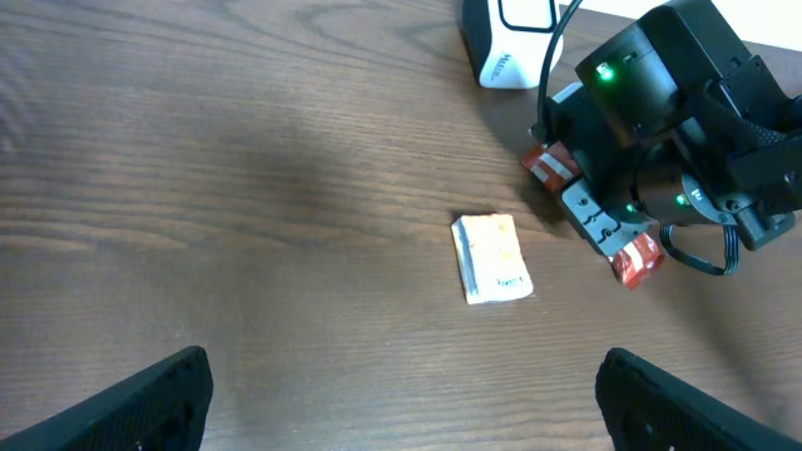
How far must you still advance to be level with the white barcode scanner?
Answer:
About 38.3 cm.
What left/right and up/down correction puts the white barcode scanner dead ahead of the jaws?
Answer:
Shift it 10.4 cm right and 7.4 cm up.
